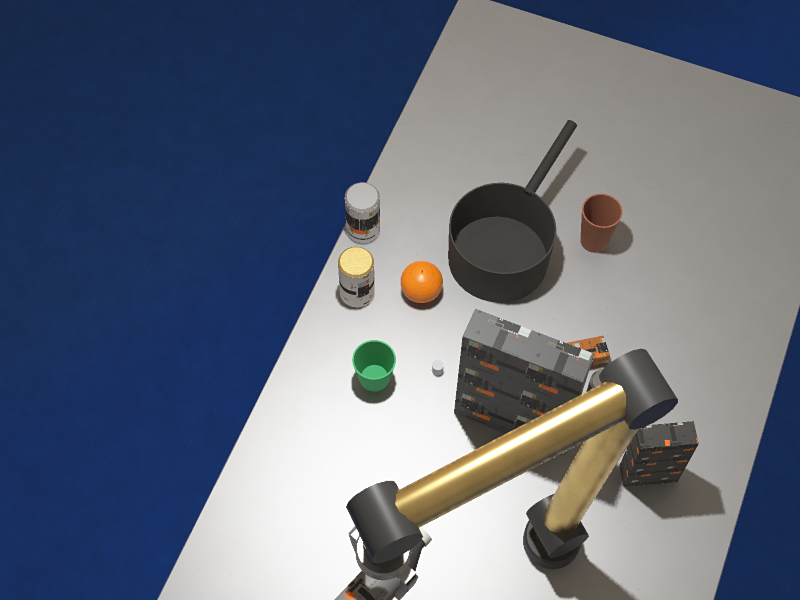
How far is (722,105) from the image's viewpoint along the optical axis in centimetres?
269.2

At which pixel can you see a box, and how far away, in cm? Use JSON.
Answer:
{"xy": [515, 373], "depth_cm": 211.6}

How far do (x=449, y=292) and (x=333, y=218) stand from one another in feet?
3.99

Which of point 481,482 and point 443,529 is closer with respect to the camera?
point 481,482

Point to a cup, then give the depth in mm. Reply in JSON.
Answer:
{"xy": [599, 221], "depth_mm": 2516}

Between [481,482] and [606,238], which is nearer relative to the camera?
[481,482]

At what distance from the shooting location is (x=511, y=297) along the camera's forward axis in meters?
2.45

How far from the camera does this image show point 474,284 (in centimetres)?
242.8

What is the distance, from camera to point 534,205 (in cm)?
247.2

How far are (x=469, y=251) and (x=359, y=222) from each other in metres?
0.23

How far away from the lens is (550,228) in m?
2.45

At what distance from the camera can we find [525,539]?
2207 mm

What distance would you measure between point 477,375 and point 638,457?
301 millimetres

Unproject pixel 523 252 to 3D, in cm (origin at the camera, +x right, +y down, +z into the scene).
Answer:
(24.0, -9.2, 251.2)

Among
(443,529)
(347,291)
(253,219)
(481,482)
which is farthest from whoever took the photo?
(253,219)

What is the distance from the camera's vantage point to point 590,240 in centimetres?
247.6

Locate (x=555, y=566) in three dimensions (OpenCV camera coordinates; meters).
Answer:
(0.264, 0.452, 2.197)

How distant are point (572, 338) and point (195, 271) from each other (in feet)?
4.71

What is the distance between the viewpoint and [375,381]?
2.31 meters
